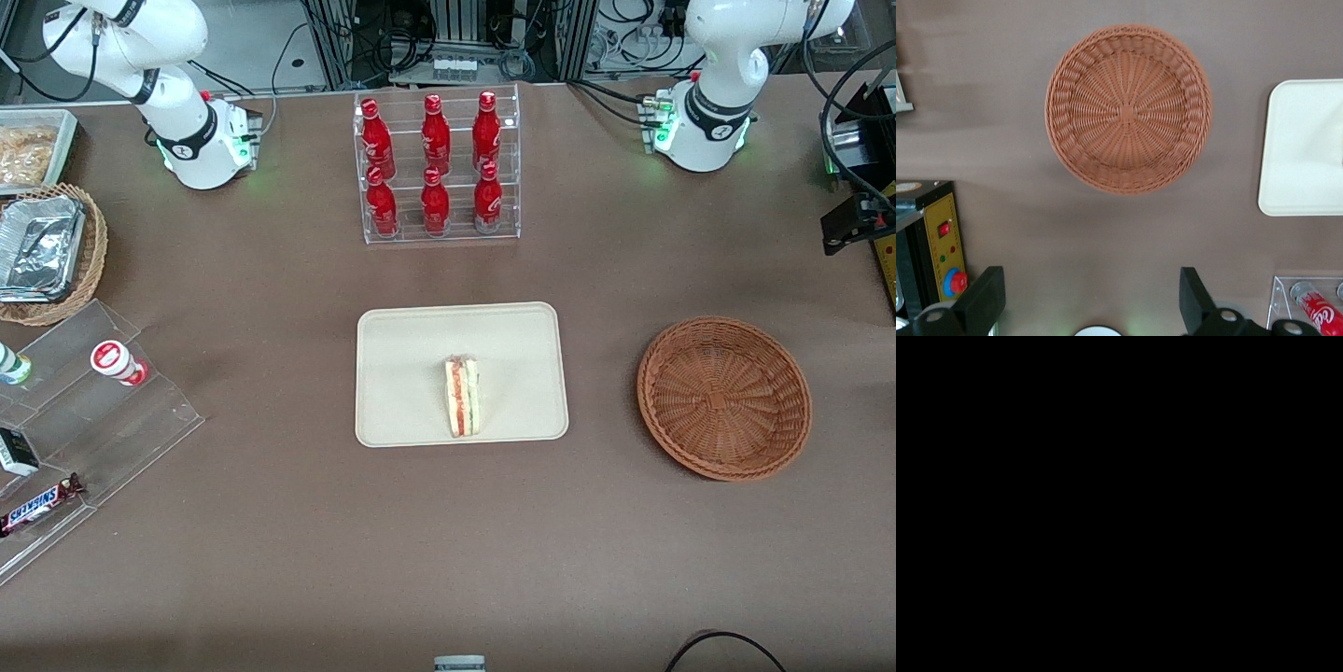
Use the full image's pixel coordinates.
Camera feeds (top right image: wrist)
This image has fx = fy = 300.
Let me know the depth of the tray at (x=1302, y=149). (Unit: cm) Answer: That's 58.2 centimeters.
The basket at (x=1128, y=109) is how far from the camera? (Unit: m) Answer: Its depth is about 0.566 meters.
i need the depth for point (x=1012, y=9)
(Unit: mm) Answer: The depth is 538 millimeters.
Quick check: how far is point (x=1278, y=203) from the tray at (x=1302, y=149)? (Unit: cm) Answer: Around 11.8 centimeters.
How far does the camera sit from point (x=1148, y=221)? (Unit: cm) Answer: Roughly 63.3 centimeters from the viewpoint.
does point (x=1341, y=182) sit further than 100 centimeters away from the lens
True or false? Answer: False.
